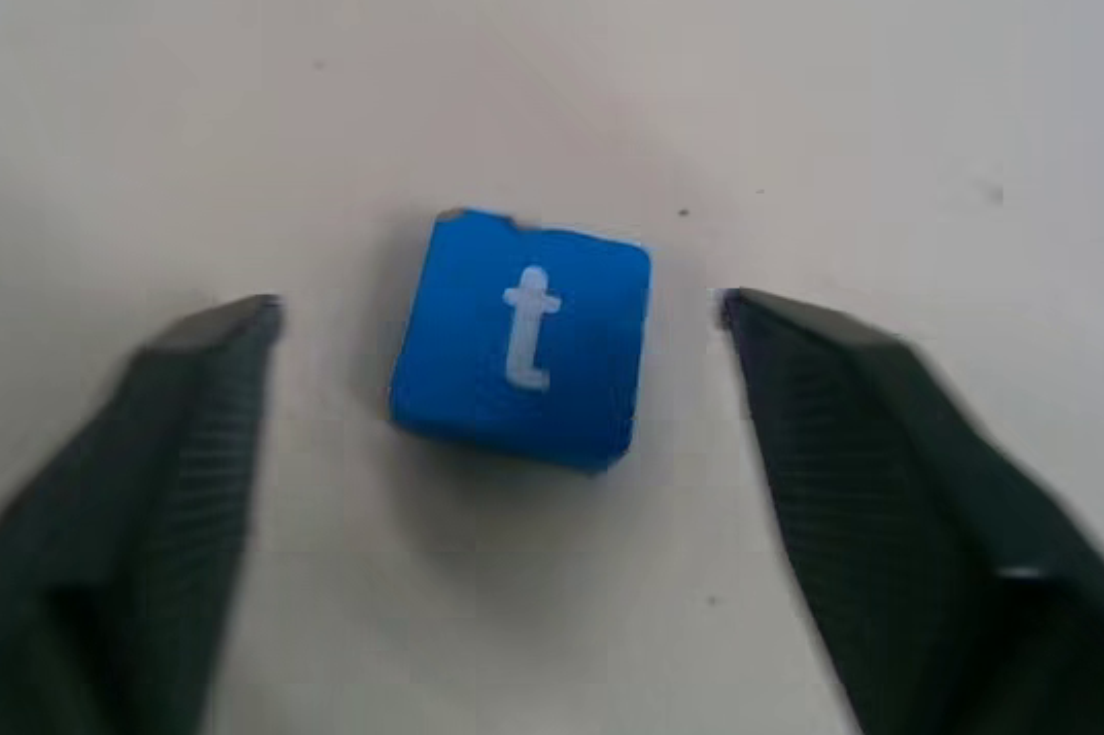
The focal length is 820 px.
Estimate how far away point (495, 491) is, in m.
0.112
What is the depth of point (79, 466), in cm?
6.5
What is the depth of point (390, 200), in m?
0.131
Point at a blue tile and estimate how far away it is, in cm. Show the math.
Location: (520, 363)
Opposite edges: (413, 314), (637, 363)
Span in the image = √((637 - 413)² + (363 - 314)²) = 229 px
True span ≈ 3.0 cm
Distance = focal length × true span / span in the image = 820 × 3.0 / 229 = 10.7 cm
